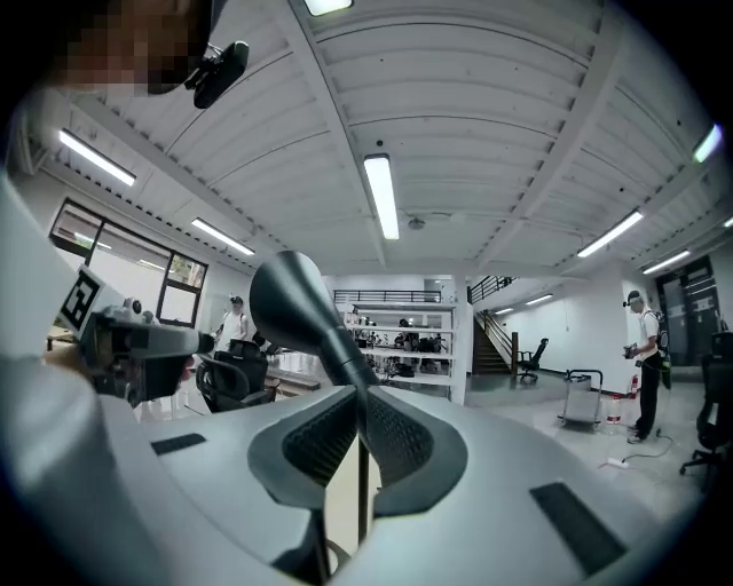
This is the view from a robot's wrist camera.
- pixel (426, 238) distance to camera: 2.8m
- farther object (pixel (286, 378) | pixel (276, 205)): Pixel (286, 378)
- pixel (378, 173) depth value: 1.2m
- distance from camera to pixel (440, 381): 2.6m
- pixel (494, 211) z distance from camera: 1.9m
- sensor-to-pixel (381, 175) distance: 1.3m
